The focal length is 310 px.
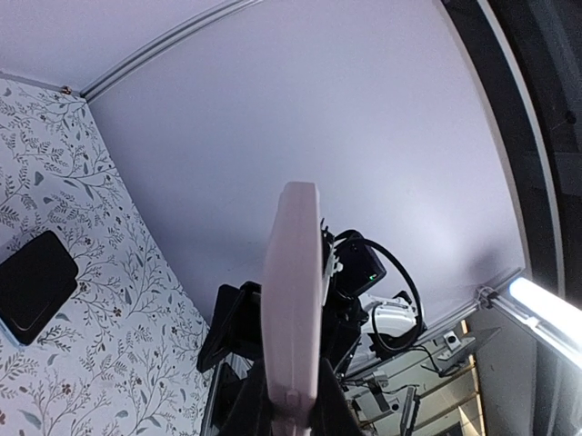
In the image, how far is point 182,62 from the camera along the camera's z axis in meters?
0.660

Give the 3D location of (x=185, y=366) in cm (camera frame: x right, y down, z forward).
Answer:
(-20.0, 29.7, 53.4)

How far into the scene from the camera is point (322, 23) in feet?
2.172

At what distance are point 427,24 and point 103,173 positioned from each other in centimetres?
88.5

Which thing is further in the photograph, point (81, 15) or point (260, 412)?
point (81, 15)

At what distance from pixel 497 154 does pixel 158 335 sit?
0.965 meters

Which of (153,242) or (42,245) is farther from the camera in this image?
(153,242)

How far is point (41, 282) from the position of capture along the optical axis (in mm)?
282

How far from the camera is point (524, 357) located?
2802mm

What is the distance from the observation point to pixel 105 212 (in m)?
0.528

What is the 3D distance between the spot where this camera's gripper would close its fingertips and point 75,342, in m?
0.373

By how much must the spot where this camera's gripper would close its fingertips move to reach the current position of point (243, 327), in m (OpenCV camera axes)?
(-0.042, 0.052, 0.175)

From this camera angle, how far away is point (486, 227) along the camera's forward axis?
786mm

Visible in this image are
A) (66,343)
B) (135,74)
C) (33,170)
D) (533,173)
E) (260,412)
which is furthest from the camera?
(533,173)

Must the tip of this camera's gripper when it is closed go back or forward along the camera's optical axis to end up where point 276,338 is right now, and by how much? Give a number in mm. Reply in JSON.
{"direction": "back", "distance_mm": 35}

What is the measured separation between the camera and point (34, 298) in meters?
0.261

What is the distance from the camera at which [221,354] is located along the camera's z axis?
0.232 meters

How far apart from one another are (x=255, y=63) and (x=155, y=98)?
25.7 cm

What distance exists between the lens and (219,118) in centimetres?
69.2

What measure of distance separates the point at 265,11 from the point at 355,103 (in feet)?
1.055

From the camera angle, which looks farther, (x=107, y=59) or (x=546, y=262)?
(x=546, y=262)

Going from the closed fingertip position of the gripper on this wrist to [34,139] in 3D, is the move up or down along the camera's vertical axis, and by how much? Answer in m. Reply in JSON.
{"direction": "up", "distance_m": 0.176}

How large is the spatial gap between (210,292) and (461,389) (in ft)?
19.100

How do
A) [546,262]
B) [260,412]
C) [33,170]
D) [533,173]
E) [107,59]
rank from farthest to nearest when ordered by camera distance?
[546,262], [533,173], [107,59], [33,170], [260,412]

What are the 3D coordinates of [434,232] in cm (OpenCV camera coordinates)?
(39.4, 4.8, 77.7)

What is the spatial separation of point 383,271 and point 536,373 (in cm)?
413.2

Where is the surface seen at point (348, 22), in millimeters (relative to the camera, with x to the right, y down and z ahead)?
(150, -480, 664)
